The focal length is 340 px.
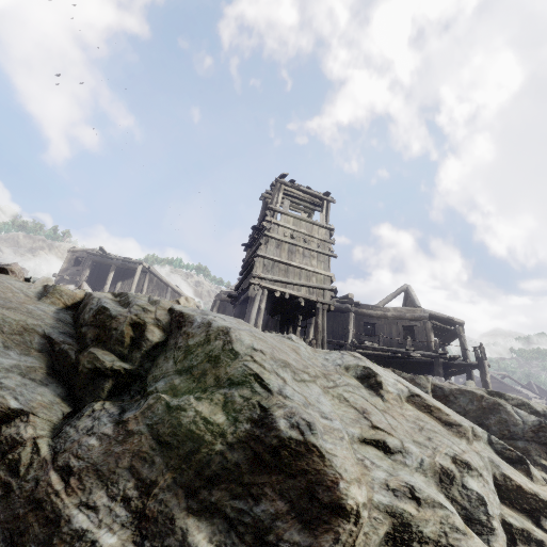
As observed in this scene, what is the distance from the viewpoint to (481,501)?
491cm

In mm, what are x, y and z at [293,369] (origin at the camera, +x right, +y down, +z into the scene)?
(280, 1303, 4697)

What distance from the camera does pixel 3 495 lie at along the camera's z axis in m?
3.78

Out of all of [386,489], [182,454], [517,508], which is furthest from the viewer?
[517,508]

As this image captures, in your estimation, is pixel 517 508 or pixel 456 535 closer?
pixel 456 535

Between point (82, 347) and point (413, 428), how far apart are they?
18.0ft

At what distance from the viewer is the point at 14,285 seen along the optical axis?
257 inches

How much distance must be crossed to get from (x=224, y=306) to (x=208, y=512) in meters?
21.7

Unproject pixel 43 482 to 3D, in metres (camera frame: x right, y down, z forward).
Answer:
(-2.37, 2.15, 3.63)

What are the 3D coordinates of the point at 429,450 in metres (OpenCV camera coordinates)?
(2.41, 2.73, 5.35)

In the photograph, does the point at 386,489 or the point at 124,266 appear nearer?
the point at 386,489

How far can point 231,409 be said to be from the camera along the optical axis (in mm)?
3802

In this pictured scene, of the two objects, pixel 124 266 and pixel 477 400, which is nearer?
pixel 477 400

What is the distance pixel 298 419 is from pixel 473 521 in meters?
3.39

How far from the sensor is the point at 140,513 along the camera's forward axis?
3.44 m

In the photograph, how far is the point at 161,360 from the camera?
5.00 metres

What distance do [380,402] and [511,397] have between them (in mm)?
5814

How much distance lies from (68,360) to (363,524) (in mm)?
4440

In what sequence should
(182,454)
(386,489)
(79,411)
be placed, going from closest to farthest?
1. (182,454)
2. (386,489)
3. (79,411)

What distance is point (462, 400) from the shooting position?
9112mm

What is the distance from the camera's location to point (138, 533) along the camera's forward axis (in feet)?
11.0

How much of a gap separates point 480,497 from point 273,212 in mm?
12657

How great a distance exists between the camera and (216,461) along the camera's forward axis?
3.57 m
